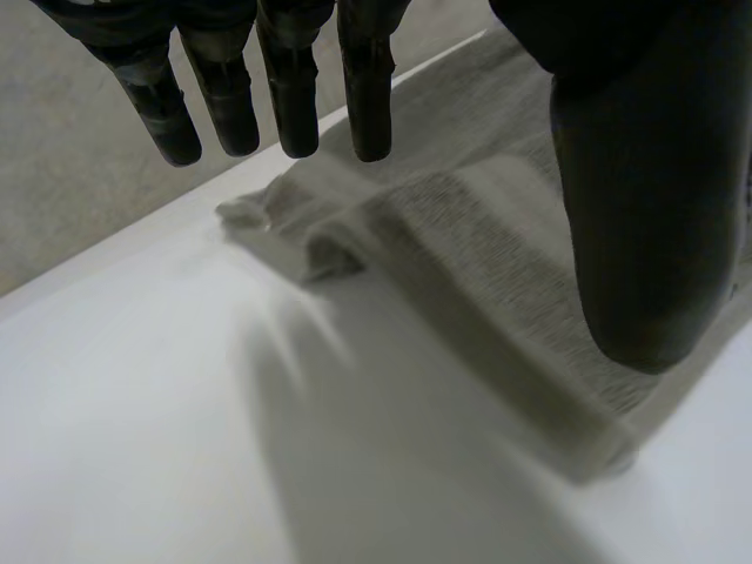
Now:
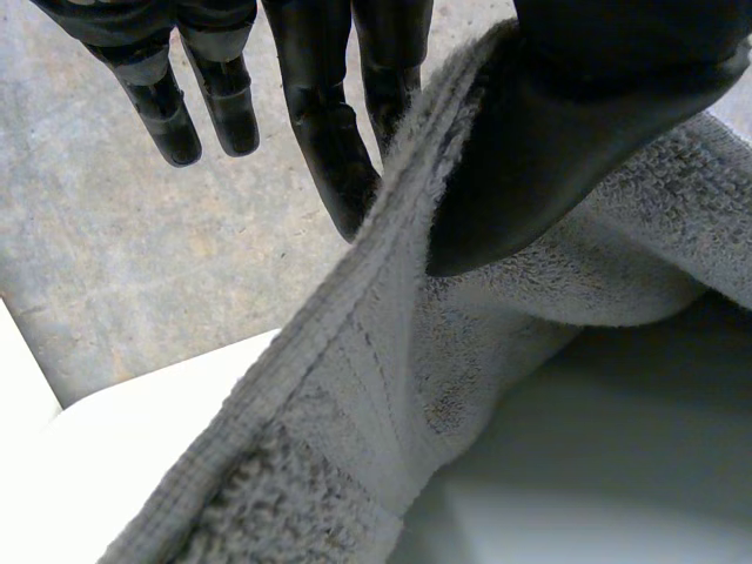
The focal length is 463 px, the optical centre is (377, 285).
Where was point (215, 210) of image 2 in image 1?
[57, 64]
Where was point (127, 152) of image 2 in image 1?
out of view
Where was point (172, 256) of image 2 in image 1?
[19, 132]
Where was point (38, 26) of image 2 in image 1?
out of view
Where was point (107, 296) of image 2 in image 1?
out of view
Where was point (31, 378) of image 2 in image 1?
out of view
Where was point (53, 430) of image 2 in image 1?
out of view
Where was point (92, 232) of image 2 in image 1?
out of view
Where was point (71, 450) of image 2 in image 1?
out of view
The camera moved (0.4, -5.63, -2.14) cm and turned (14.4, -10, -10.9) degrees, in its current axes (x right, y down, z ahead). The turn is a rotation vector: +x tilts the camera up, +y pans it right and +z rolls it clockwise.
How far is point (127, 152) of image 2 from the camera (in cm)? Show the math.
Match in image 1: out of view, so can't triangulate
Depth ≈ 59.8 cm
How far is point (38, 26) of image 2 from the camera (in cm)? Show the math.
Match in image 1: out of view, so can't triangulate
Depth ≈ 55.1 cm
